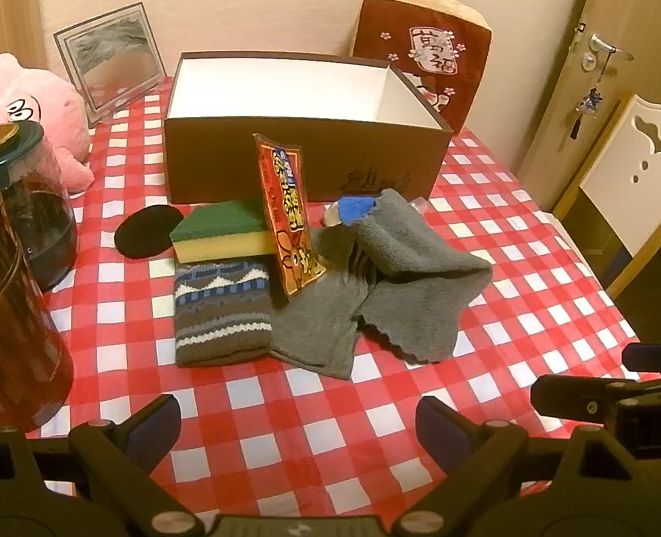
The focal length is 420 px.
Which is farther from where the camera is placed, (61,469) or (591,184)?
(591,184)

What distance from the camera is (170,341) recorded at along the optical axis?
36.1 centimetres

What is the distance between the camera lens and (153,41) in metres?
0.67

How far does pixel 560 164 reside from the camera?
3.710 ft

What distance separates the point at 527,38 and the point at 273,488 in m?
1.16

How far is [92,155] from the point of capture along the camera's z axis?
539mm

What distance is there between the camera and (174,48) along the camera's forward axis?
729mm

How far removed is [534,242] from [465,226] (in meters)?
0.11

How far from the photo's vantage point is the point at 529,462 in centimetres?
8.4

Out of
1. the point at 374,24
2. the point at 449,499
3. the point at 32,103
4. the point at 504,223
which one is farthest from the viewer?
the point at 374,24

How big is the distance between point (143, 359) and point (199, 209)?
0.17m

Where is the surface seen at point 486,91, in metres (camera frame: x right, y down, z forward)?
(0.426, -0.481, 1.026)

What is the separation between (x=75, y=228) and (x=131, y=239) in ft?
0.21

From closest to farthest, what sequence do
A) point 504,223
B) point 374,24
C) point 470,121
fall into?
point 504,223, point 374,24, point 470,121

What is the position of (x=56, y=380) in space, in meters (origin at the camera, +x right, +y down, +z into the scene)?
(-0.217, 0.086, 0.278)

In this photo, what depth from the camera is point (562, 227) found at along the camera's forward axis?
4.030 feet

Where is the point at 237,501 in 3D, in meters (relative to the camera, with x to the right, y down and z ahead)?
(-0.067, 0.172, 0.275)

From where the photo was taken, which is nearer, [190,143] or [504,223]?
[190,143]

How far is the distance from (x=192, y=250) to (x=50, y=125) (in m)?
0.25

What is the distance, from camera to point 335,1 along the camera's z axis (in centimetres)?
76.1

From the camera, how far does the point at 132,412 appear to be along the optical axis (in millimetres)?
306

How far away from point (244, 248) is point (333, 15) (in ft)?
2.15

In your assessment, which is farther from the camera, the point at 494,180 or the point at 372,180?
the point at 494,180
